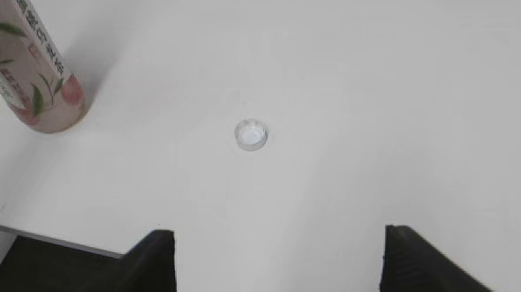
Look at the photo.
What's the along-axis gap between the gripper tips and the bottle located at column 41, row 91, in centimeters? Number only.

27.5

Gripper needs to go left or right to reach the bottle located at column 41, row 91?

left

